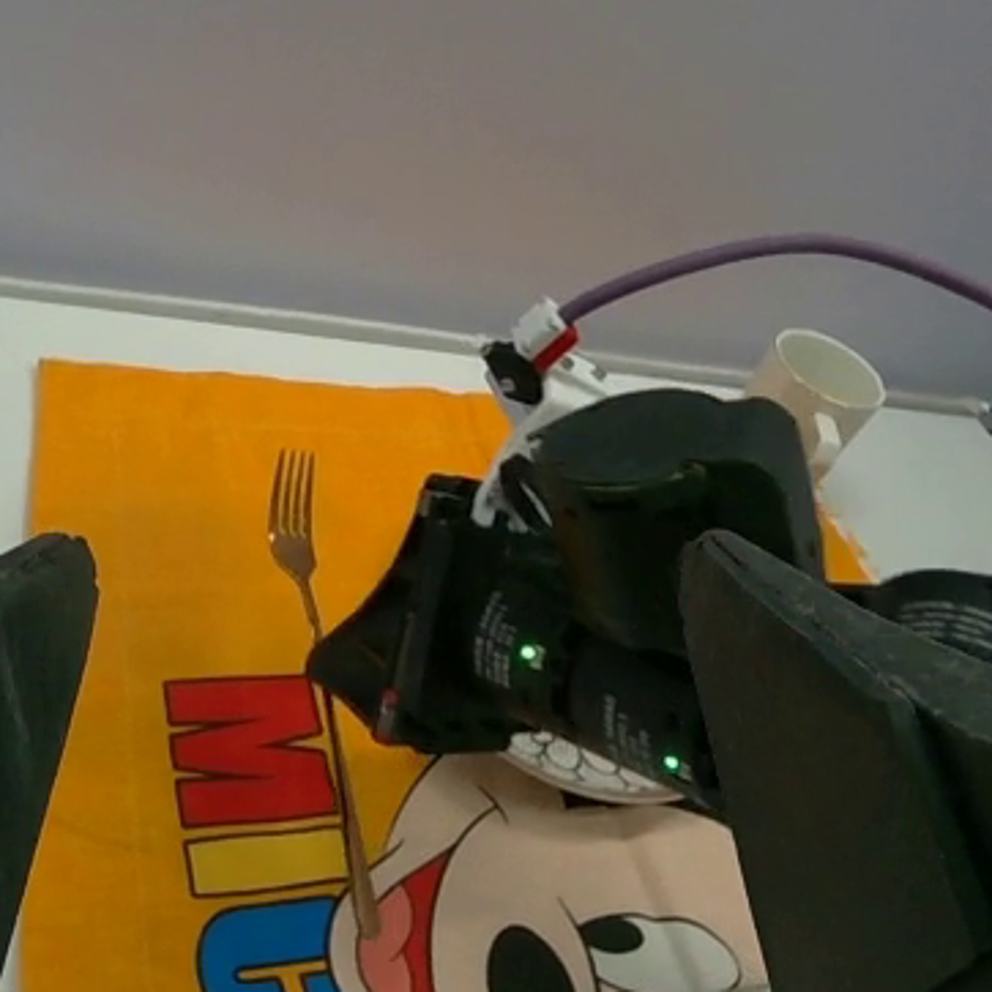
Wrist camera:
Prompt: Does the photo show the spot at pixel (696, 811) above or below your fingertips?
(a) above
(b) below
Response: (b) below

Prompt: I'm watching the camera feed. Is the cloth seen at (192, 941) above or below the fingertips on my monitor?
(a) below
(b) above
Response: (a) below

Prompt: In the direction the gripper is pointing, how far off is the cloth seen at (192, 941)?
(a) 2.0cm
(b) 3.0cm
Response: (b) 3.0cm

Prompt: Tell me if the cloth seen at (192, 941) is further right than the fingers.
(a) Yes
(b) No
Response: (b) No

